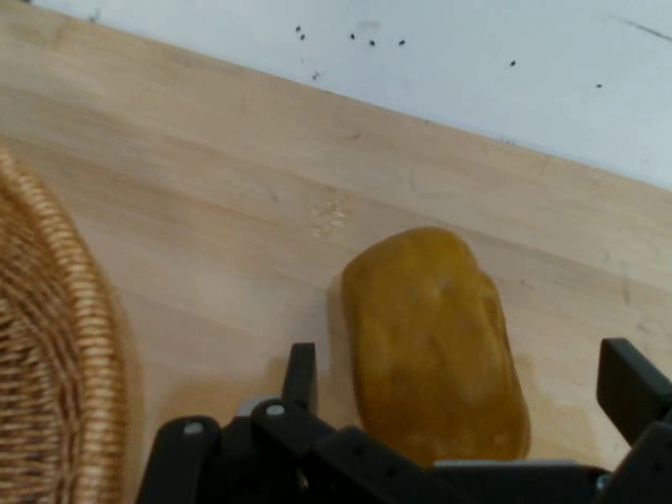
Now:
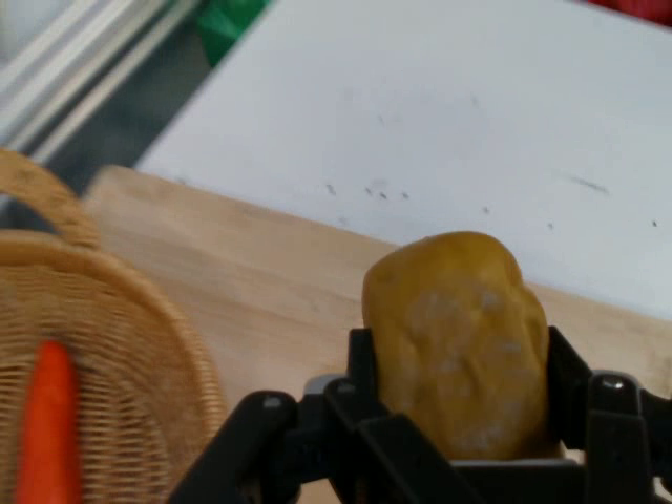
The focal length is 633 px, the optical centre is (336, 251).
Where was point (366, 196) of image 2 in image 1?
[349, 43]
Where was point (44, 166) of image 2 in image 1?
out of view
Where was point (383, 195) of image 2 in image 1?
[373, 43]
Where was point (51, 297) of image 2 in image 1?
out of view
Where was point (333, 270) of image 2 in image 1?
[299, 144]
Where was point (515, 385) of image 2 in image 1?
moved
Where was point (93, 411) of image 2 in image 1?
out of view
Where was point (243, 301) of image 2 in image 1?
[170, 187]
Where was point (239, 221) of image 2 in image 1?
[166, 71]
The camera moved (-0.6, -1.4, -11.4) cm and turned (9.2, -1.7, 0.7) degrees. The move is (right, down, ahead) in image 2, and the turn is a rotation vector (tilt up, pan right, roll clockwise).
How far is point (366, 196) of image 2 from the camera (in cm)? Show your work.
Match in image 1: (349, 43)
Lens distortion: small
Corrected for the turn = (349, 43) rotated by (-9.2, 1.7, -0.7) degrees = (365, 150)
Shift in y = 150 - 196 = -46 px
Pixels from centre = 150 - 251 = -101 px
Depth = (focal length * move down - pixels from centre * move ahead) / shift = (633 * (-1.4) - (-101) * (-11.4)) / (-46) = (-886.2 - 1151.4) / (-46) = -2037.6 / (-46) = 44.3 cm
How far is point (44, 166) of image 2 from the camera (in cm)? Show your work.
Match in image 1: out of view, so can't triangulate
Depth ≈ 56.0 cm
